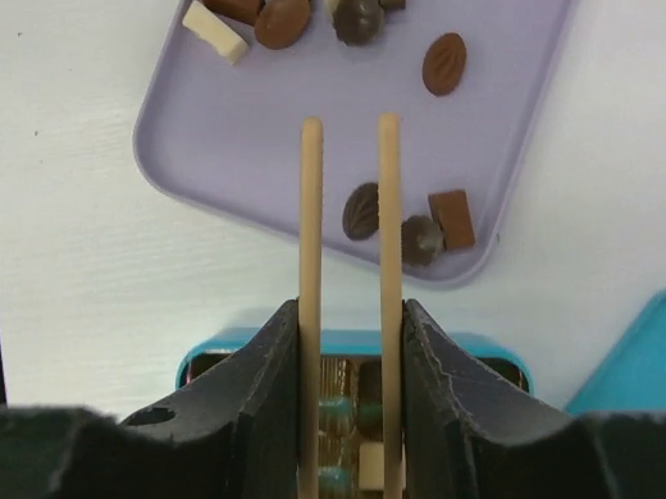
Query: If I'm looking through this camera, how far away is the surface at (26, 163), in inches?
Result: Depth: 13.4 in.
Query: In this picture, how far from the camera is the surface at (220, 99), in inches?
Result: It's roughly 13.2 in from the lens.
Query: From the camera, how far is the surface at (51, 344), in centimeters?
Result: Roughly 34.0 cm from the viewpoint.
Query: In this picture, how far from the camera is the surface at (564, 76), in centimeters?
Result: 33.3 cm, roughly.
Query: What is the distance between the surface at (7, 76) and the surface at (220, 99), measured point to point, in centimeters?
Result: 13.1 cm
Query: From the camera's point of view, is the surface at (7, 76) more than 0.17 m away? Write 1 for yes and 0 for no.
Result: 1
